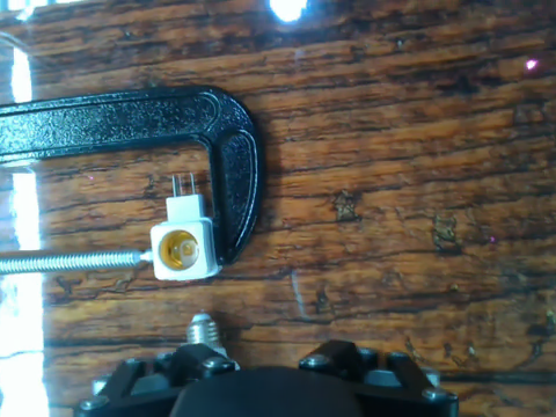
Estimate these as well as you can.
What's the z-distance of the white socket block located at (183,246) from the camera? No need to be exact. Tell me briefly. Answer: Maybe 389 mm.
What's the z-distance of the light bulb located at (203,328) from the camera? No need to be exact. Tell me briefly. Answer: Maybe 396 mm.
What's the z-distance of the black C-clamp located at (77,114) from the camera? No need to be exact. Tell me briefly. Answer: Maybe 406 mm.
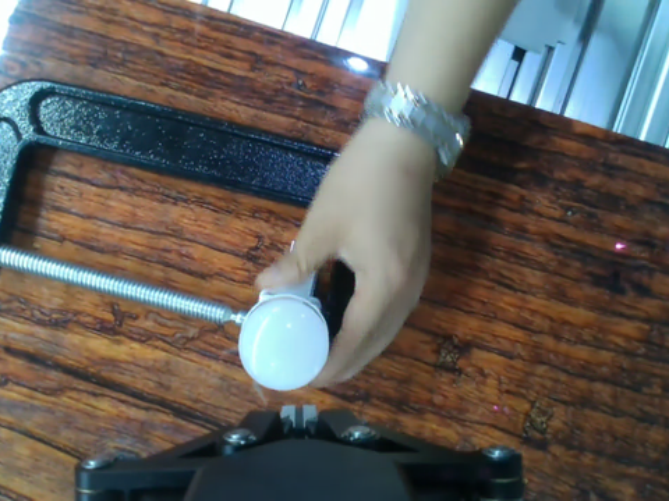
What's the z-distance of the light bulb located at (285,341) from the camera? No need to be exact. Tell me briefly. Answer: Maybe 332 mm.
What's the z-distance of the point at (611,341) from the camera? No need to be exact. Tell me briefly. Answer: Maybe 454 mm.
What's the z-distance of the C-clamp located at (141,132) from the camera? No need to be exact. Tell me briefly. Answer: Maybe 421 mm.
